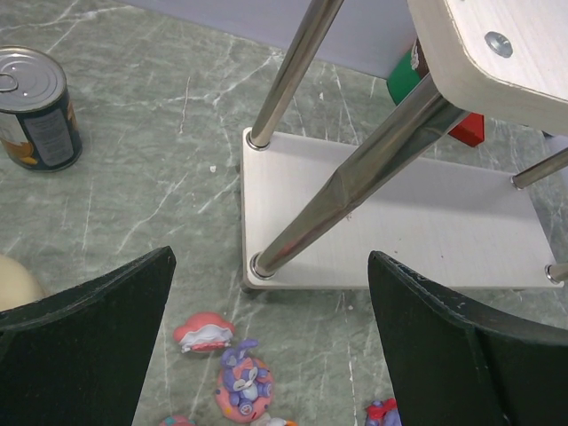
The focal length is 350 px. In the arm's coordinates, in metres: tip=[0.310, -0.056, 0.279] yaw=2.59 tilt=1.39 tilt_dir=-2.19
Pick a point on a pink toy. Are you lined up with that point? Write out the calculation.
Pink toy: pixel (206, 332)
Spot straight below the gripper: (196, 332)
Gap right in the image ≈ 0.009 m
Gap up in the image ≈ 0.001 m
Image right, in the arm's axes = (cos(yaw), sin(yaw)) = (cos(2.59), sin(2.59)) = (-0.852, 0.524)
Image up, in the arm's axes = (-sin(yaw), cos(yaw)) = (-0.524, -0.852)
Move = gap right × image right + gap up × image up = 0.009 × (-0.852, 0.524) + 0.001 × (-0.524, -0.852) = (-0.008, 0.004) m
Goal = tip + move = (0.310, -0.056) + (-0.008, 0.004) = (0.302, -0.052) m
Length of the move = √((-0.008)² + 0.004²) = 0.009 m
Lined up (within 0.02 m)? 0.009 < 0.02, so yes
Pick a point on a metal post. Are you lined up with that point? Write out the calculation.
Metal post: pixel (318, 18)
Spot straight below the gripper: (196, 332)
Gap right in the image ≈ 0.038 m
Gap up in the image ≈ 0.215 m
Image right, in the arm's axes = (cos(yaw), sin(yaw)) = (cos(2.59), sin(2.59)) = (-0.852, 0.524)
Image up, in the arm's axes = (-sin(yaw), cos(yaw)) = (-0.524, -0.852)
Move = gap right × image right + gap up × image up = 0.038 × (-0.852, 0.524) + 0.215 × (-0.524, -0.852) = (-0.145, -0.163) m
Goal = tip + move = (0.310, -0.056) + (-0.145, -0.163) = (0.165, -0.219) m
Length of the move = √((-0.145)² + (-0.163)²) = 0.218 m
Lined up (within 0.02 m)? 0.218 ≥ 0.02, so no
